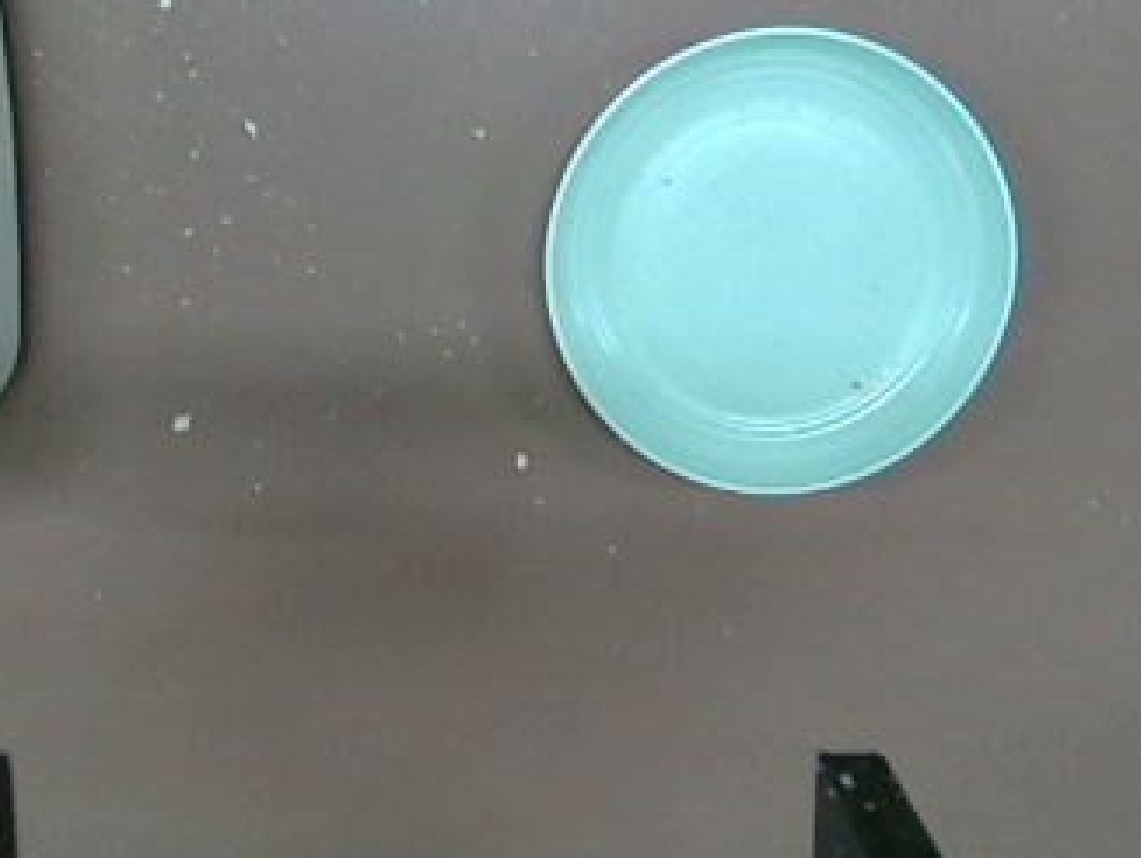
Does the pale green plate near (785, 215) have a width below 41 centimeters? (yes/no)
yes
left or right: which way should the pale green plate near (785, 215) move to be centred horizontally in the shot?
left
